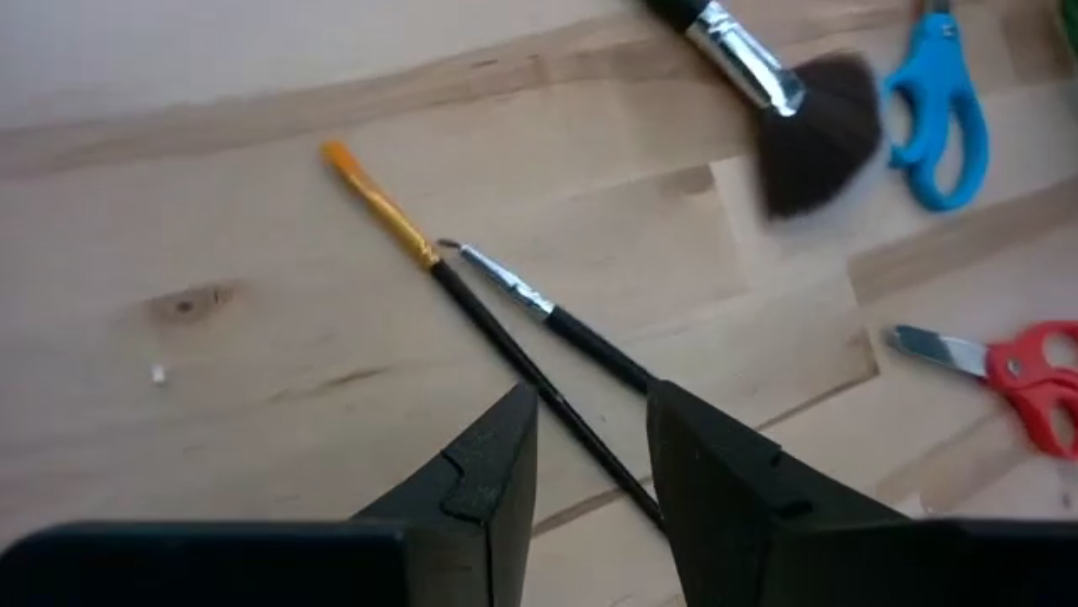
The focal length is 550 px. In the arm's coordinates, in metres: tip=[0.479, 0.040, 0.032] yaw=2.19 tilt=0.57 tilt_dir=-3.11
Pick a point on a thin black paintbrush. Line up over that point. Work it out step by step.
Thin black paintbrush: at (551, 314)
Where the gripper would land: (529, 394)
Error right in the image ≈ 0.006 m
Error up in the image ≈ 0.023 m
Image right, in the arm's axes = (cos(yaw), sin(yaw)) = (cos(2.19), sin(2.19)) = (-0.580, 0.814)
Image up, in the arm's axes = (-sin(yaw), cos(yaw)) = (-0.814, -0.580)
Move = error right · image right + error up · image up = 0.006 · (-0.580, 0.814) + 0.023 · (-0.814, -0.580) = (-0.022, -0.008) m
New position = tip + move = (0.479, 0.040) + (-0.022, -0.008) = (0.457, 0.032) m
Distance to move = √((-0.022)² + (-0.008)²) = 0.023 m
Lined up already (within 0.02 m)? 0.023 ≥ 0.02, so no
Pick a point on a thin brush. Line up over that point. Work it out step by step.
Thin brush: at (334, 150)
Where the gripper would land: (529, 394)
Error right in the image ≈ -0.052 m
Error up in the image ≈ 0.063 m
Image right, in the arm's axes = (cos(yaw), sin(yaw)) = (cos(2.19), sin(2.19)) = (-0.580, 0.814)
Image up, in the arm's axes = (-sin(yaw), cos(yaw)) = (-0.814, -0.580)
Move = error right · image right + error up · image up = -0.052 · (-0.580, 0.814) + 0.063 · (-0.814, -0.580) = (-0.021, -0.079) m
New position = tip + move = (0.479, 0.040) + (-0.021, -0.079) = (0.458, -0.039) m
Distance to move = √((-0.021)² + (-0.079)²) = 0.082 m
Lined up already (within 0.02 m)? 0.082 ≥ 0.02, so no
